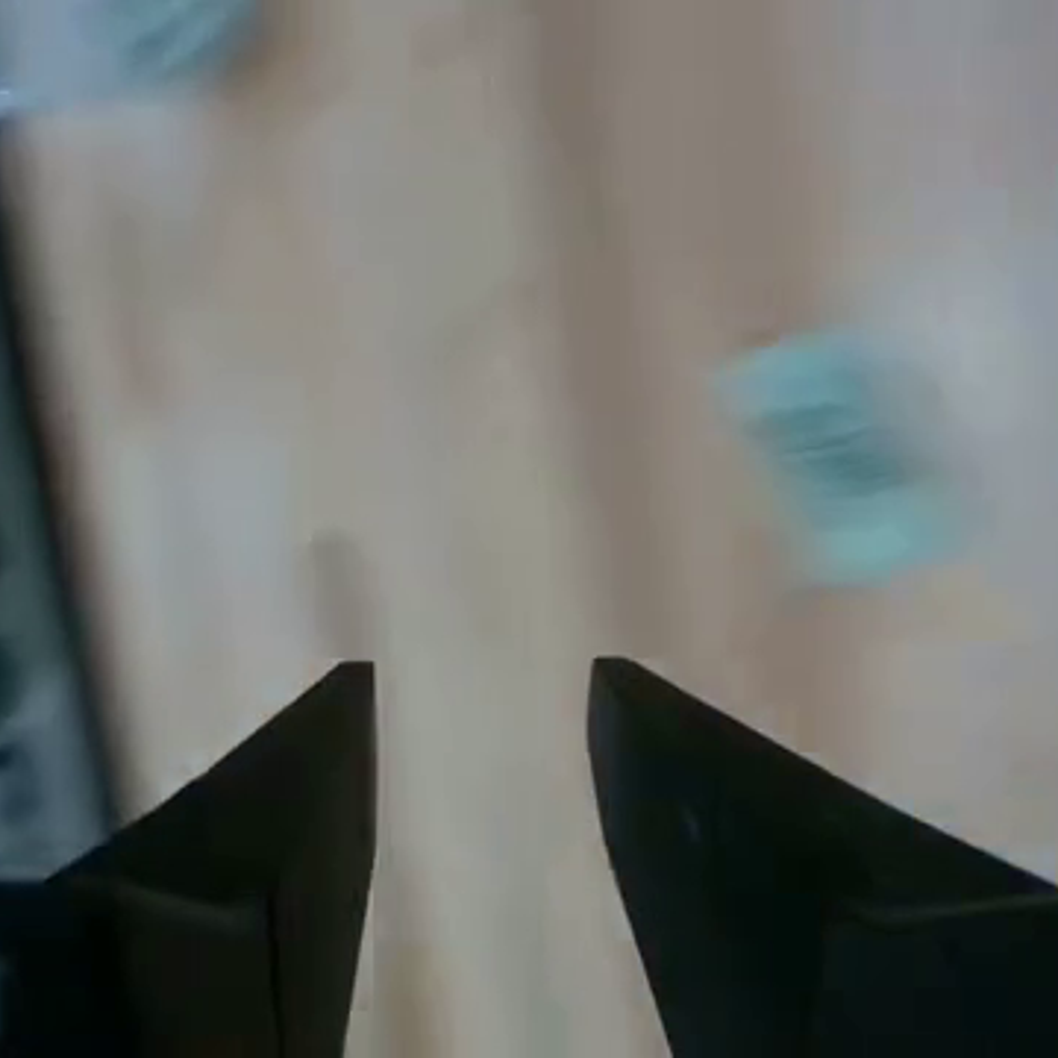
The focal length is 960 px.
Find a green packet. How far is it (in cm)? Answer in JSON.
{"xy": [862, 498], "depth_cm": 22.0}
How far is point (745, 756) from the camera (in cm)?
8.0
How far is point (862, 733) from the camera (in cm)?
23.2
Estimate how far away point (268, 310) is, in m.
0.354
